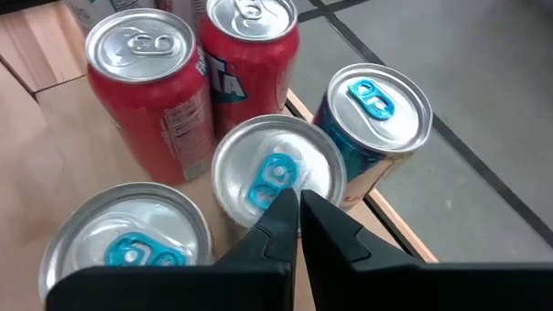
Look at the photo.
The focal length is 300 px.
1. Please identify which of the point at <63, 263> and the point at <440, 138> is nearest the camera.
The point at <63, 263>.
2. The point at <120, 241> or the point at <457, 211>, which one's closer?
The point at <120, 241>.
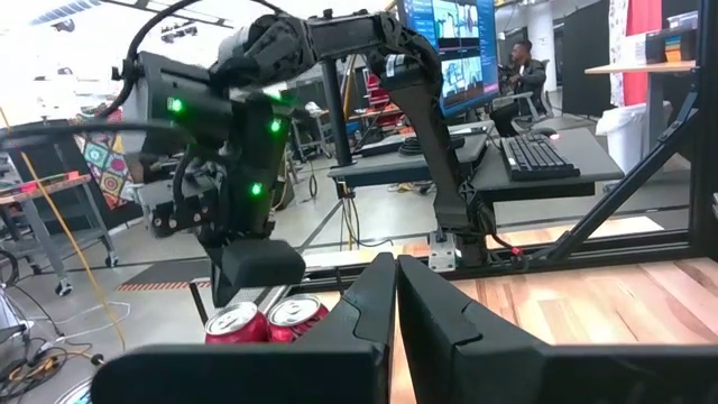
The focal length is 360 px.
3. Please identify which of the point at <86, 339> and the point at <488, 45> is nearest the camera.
The point at <488, 45>.
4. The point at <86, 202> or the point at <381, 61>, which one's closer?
The point at <381, 61>.
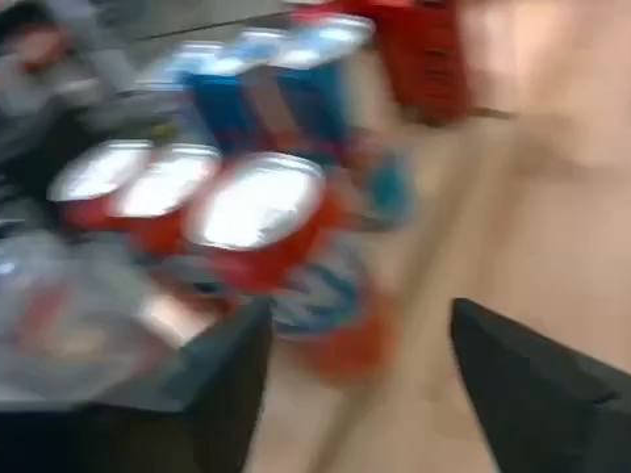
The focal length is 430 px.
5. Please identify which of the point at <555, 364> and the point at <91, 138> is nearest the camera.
The point at <555, 364>.
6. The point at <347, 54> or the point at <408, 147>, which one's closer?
The point at <347, 54>.
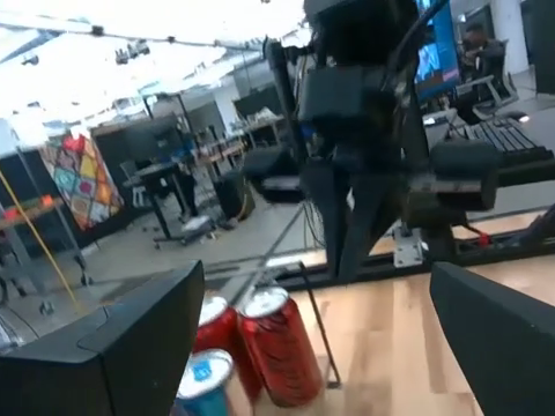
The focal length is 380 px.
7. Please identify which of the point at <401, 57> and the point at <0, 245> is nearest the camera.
The point at <401, 57>.
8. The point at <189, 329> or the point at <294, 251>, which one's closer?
The point at <189, 329>.
